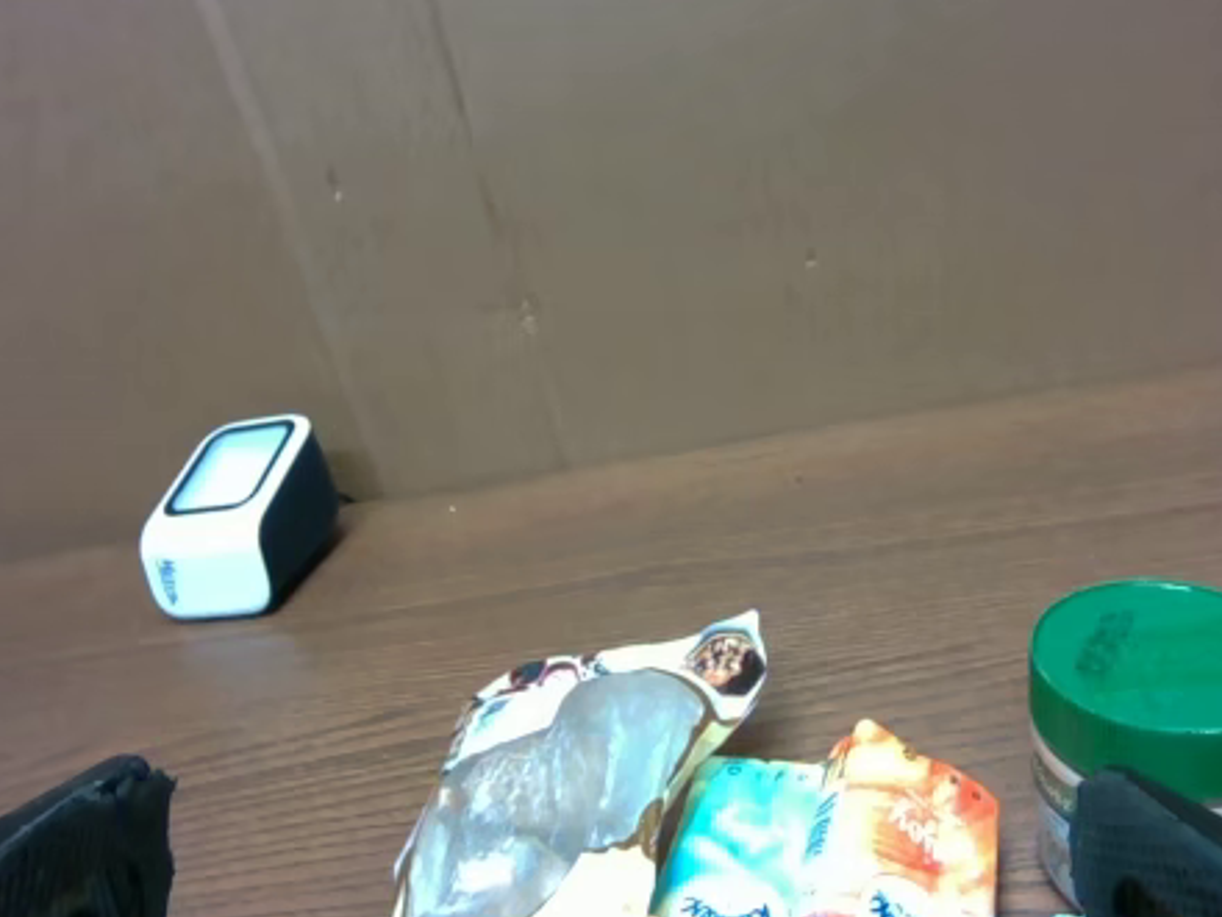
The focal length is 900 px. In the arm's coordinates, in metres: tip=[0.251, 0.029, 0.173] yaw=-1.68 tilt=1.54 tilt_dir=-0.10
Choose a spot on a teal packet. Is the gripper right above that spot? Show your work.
Teal packet: pixel (726, 887)
Where the gripper would land: below the image
Gap right in the image ≈ -0.012 m
Gap up in the image ≈ 0.123 m
Image right, in the arm's axes = (cos(yaw), sin(yaw)) = (cos(-1.68), sin(-1.68)) = (-0.109, -0.994)
Image up, in the arm's axes = (-sin(yaw), cos(yaw)) = (0.994, -0.109)
Move = gap right · image right + gap up · image up = -0.012 · (-0.109, -0.994) + 0.123 · (0.994, -0.109) = (0.124, -0.001) m
New position = tip + move = (0.251, 0.029) + (0.124, -0.001) = (0.375, 0.028) m
Distance to move = √(0.124² + (-0.001)²) = 0.124 m
Lined up (within 0.02 m)? 0.124 ≥ 0.02, so no
